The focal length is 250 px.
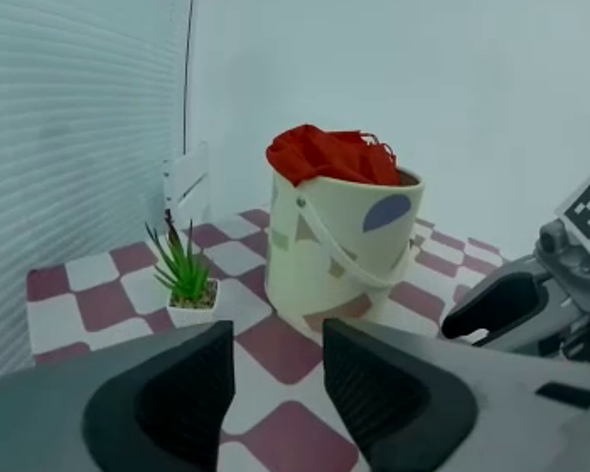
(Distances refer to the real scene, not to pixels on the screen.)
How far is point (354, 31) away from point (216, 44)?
49.8 cm

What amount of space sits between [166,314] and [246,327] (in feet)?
0.326

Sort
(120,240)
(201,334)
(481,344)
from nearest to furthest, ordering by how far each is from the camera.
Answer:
(201,334) < (481,344) < (120,240)

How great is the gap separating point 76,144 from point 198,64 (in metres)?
0.499

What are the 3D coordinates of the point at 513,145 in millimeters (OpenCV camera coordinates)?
(575, -216, 526)

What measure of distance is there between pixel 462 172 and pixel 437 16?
1.459ft

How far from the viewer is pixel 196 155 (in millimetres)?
765

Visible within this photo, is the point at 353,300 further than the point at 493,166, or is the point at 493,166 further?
the point at 493,166

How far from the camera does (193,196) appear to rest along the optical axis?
2.532 feet

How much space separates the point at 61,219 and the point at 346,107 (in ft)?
2.554

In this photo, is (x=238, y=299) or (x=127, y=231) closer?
(x=238, y=299)

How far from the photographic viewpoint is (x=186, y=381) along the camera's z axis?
0.226ft

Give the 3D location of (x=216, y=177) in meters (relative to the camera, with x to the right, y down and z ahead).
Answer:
(-0.316, -0.231, 0.975)

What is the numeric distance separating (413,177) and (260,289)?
0.828 ft

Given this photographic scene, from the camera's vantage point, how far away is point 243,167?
0.950m

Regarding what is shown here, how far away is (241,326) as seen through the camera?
0.966ft

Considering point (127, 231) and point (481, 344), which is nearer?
point (481, 344)

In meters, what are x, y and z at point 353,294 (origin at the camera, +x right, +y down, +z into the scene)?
(0.063, 0.063, 0.273)

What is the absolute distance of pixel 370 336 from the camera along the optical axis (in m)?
0.086

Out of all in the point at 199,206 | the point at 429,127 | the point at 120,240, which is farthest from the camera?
the point at 199,206

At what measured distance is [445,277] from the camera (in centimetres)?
43.8

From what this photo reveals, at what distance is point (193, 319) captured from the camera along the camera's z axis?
25.0cm

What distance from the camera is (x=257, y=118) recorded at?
86.2 centimetres
